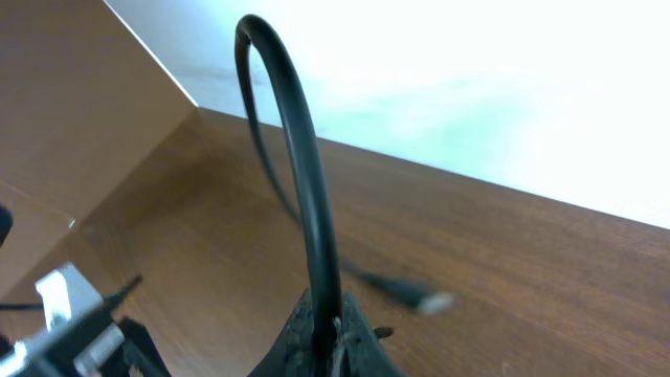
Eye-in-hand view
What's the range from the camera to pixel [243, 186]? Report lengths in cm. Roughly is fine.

65 centimeters

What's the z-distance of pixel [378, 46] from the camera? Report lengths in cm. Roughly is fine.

38 centimeters

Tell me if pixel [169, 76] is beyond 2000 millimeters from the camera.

No

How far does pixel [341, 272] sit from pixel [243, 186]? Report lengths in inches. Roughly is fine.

12 inches

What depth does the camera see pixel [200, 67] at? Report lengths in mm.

733 millimeters

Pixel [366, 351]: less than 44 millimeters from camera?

No

